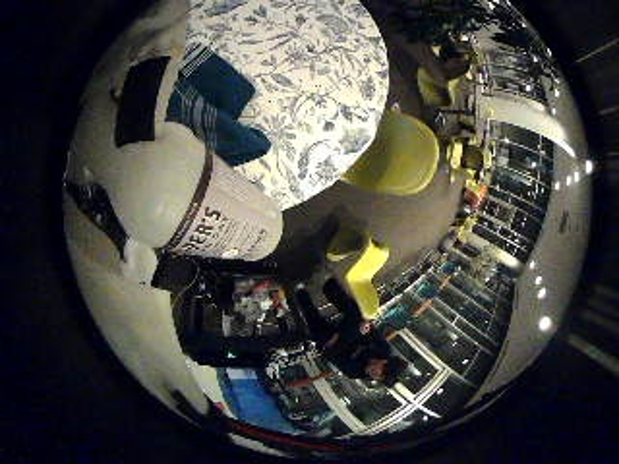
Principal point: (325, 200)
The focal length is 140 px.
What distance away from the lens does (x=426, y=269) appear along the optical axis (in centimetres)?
330.4

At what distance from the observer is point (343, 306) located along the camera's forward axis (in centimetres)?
118.3

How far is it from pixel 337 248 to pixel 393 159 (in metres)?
1.230

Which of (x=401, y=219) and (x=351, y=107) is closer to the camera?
(x=351, y=107)

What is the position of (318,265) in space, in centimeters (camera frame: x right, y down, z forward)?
(-13.1, 87.5, 168.0)

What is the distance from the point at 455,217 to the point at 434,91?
411.1 centimetres

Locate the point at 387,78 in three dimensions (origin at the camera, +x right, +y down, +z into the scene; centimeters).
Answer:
(21.5, -42.4, 41.8)

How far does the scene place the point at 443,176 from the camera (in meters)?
2.496

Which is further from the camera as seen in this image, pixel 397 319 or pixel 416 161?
pixel 397 319

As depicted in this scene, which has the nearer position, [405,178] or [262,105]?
[262,105]

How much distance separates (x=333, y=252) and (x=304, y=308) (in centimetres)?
68.3

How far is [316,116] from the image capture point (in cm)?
36.8

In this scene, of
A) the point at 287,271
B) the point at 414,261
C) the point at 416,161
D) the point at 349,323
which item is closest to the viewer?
the point at 416,161

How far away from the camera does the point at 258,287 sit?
103.6 cm

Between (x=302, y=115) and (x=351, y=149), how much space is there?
18.3 cm

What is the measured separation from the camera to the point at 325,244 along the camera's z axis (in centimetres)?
162.4

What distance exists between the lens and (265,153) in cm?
25.2

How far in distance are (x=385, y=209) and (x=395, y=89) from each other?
152.2cm

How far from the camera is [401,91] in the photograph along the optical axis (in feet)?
4.690

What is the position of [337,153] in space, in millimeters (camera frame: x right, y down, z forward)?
(26, -124, 435)

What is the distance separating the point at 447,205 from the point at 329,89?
4.126 m

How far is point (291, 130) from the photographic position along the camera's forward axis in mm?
352

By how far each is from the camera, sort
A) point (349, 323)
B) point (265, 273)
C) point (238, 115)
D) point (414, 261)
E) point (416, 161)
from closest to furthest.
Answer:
point (238, 115) → point (416, 161) → point (349, 323) → point (265, 273) → point (414, 261)
